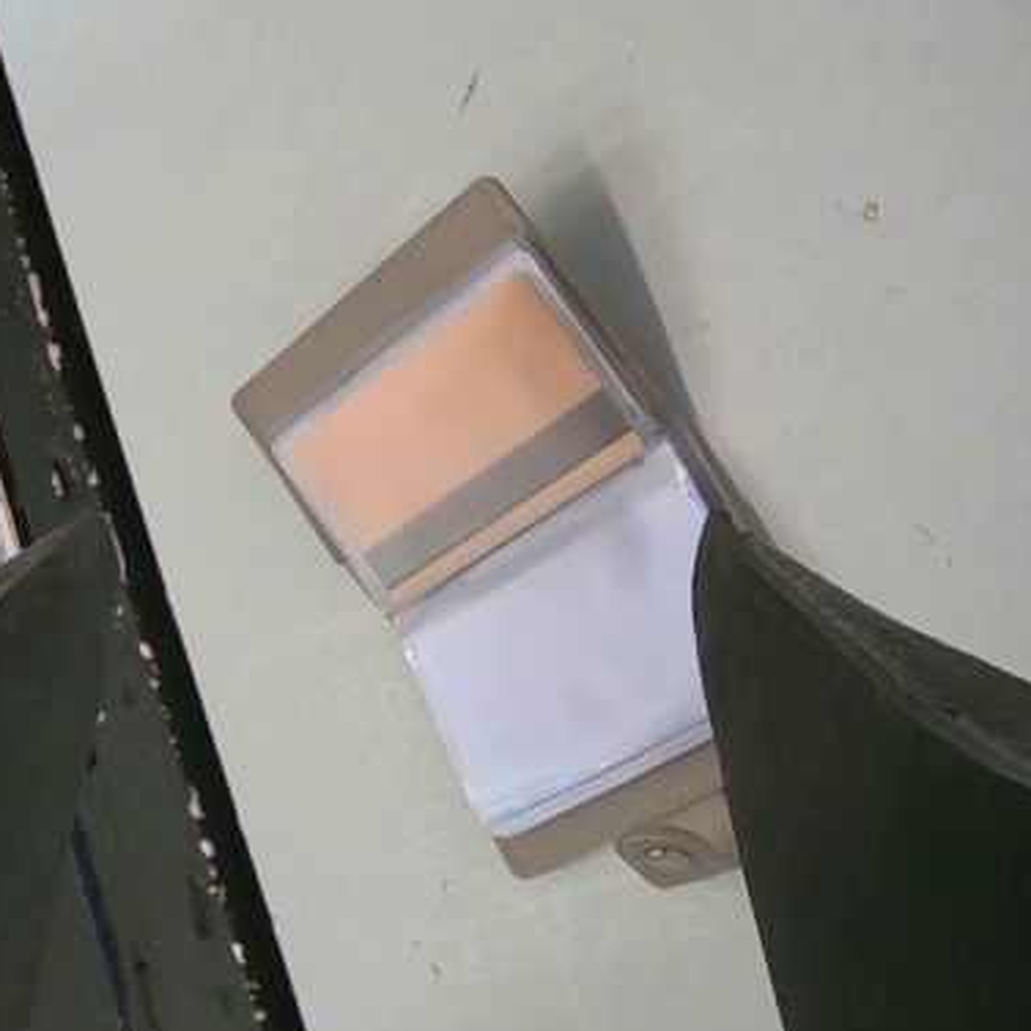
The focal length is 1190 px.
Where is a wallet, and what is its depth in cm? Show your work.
Location: (503, 481)
Opposite edges: (377, 270), (730, 864)
Size in pixels = √((730 - 377)² + (864 - 270)²) = 691 px
True size ≈ 17.2 cm
Distance from the camera = focal length · true size / size in pixels = 1190 · 17.2 / 691 = 29.6 cm
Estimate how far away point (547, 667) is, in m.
0.307
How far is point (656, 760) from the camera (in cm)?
29.2
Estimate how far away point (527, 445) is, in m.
0.301
